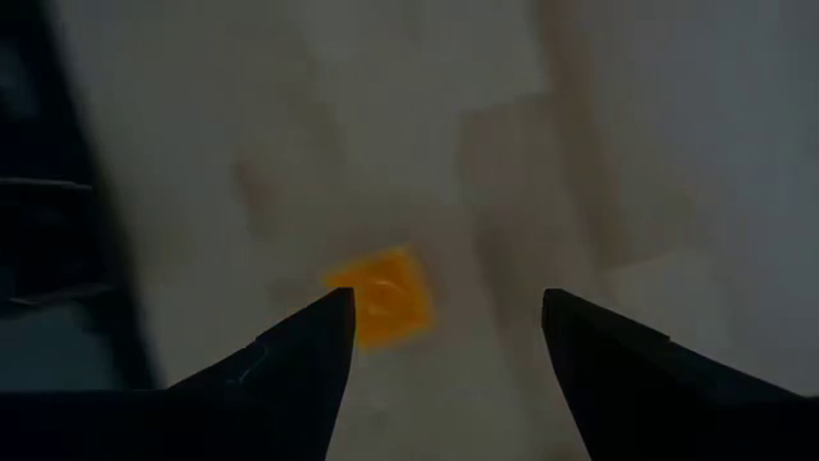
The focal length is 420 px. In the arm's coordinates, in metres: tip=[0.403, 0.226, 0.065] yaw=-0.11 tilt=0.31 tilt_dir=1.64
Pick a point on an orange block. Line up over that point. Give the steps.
Orange block: at (378, 297)
Spot straight below the gripper: (448, 267)
Gap right in the image ≈ -0.026 m
Gap up in the image ≈ -0.008 m
Image right, in the arm's axes = (cos(yaw), sin(yaw)) = (cos(-0.11), sin(-0.11)) = (0.994, -0.110)
Image up, in the arm's axes = (-sin(yaw), cos(yaw)) = (0.110, 0.994)
Move = gap right · image right + gap up · image up = -0.026 · (0.994, -0.110) + (-0.008) · (0.110, 0.994) = (-0.027, -0.005) m
Goal = tip + move = (0.403, 0.226) + (-0.027, -0.005) = (0.376, 0.221) m
Distance to move = √((-0.027)² + (-0.005)²) = 0.027 m
Lined up to begin with (within 0.02 m)? 0.027 ≥ 0.02, so no
